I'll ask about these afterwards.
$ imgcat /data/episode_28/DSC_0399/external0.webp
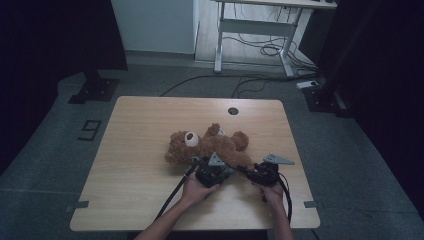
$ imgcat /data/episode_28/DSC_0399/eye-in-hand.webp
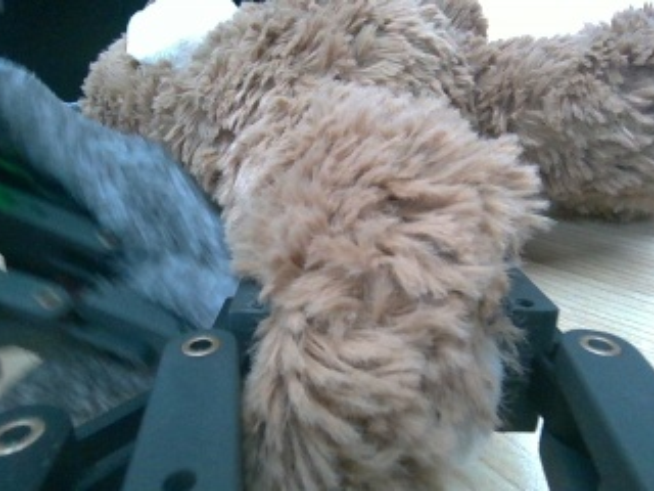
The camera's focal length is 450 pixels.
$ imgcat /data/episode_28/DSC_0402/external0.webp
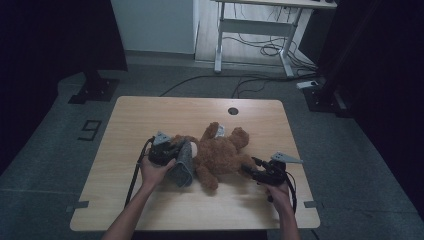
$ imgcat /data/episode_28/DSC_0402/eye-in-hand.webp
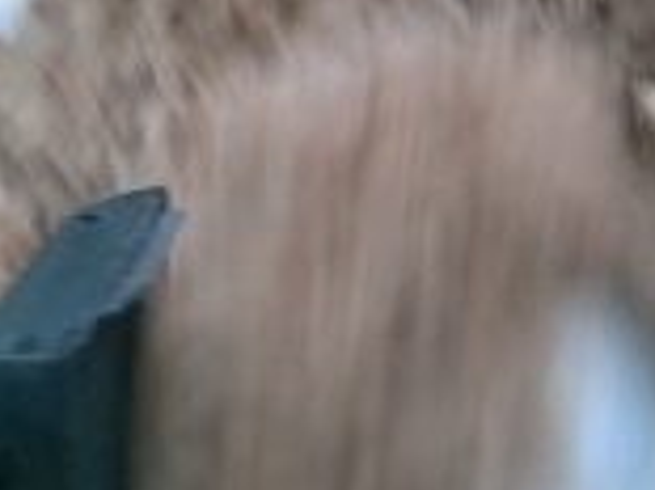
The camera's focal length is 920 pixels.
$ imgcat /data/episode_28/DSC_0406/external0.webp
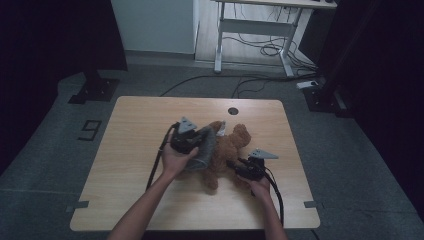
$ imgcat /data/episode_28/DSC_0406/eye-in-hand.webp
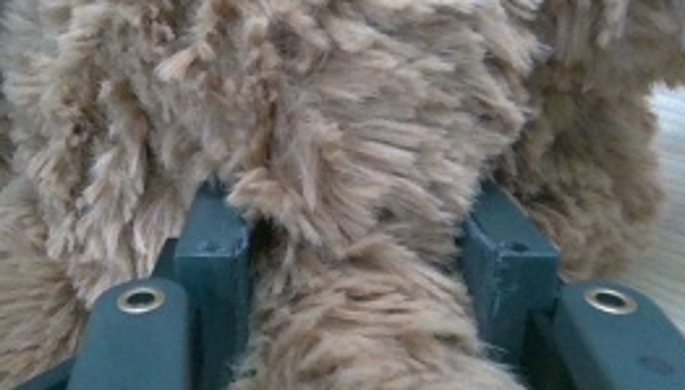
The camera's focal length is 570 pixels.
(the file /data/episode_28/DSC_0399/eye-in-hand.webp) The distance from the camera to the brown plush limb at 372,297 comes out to 2.8in.
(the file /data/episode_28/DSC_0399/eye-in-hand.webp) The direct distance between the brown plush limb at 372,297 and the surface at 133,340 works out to 3.2in.
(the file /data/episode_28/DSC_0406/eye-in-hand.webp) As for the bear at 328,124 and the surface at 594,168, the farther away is the surface at 594,168.
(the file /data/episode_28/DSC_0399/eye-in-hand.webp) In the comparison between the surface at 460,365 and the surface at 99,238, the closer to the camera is the surface at 460,365.
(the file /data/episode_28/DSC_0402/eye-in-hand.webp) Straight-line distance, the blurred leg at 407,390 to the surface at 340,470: 0.3in.
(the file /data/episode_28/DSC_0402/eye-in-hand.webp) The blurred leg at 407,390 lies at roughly 2.9in from the camera.
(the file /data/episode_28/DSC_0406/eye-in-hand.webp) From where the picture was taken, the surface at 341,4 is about 3.0in away.
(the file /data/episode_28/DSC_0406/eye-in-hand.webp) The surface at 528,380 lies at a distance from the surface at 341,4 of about 2.2in.
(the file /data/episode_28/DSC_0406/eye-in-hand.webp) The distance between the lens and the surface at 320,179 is 3.0in.
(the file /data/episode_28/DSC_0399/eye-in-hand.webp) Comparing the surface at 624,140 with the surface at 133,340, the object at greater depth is the surface at 624,140.
